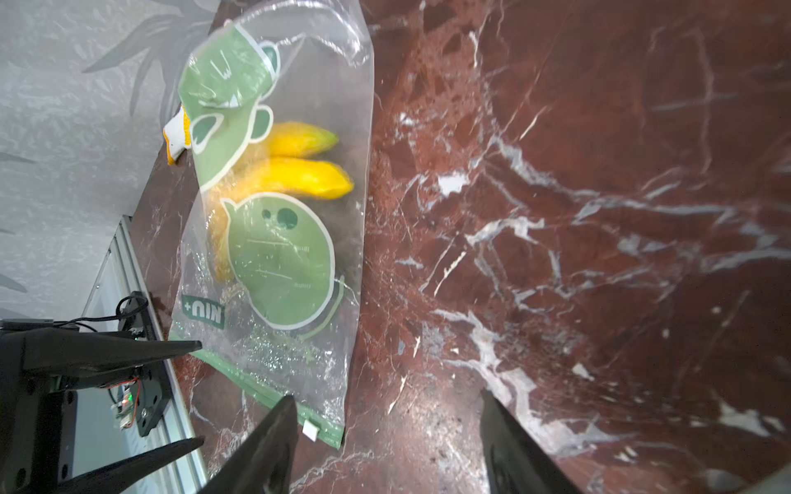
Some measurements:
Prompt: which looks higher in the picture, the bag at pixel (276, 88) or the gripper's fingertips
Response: the bag at pixel (276, 88)

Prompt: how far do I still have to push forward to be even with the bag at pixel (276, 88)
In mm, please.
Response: 182 mm

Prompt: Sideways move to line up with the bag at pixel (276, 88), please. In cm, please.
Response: left by 8.8 cm

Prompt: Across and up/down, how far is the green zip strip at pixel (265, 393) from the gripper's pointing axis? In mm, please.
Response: left by 108 mm, down by 126 mm

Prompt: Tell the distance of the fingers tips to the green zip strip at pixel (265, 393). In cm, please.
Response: 19.5 cm

